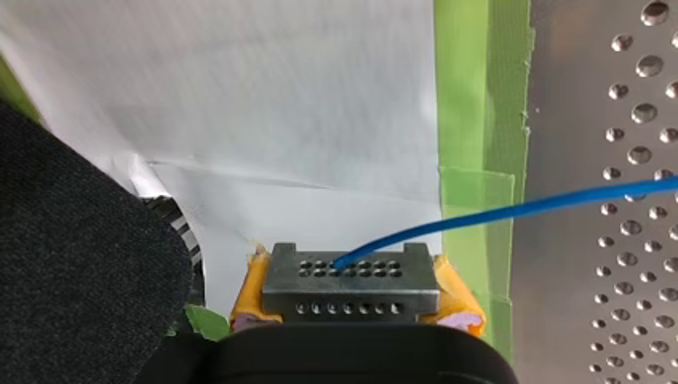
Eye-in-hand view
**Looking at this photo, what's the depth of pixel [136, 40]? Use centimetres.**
33.3 centimetres from the camera.

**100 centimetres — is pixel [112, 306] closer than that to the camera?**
Yes.

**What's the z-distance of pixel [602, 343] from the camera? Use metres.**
0.285 metres from the camera.

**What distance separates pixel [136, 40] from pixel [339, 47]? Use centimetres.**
About 16.4 centimetres, straight-line.

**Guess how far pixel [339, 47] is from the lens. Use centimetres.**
It's about 25.3 centimetres away.

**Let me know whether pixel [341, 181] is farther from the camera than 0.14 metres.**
Yes.

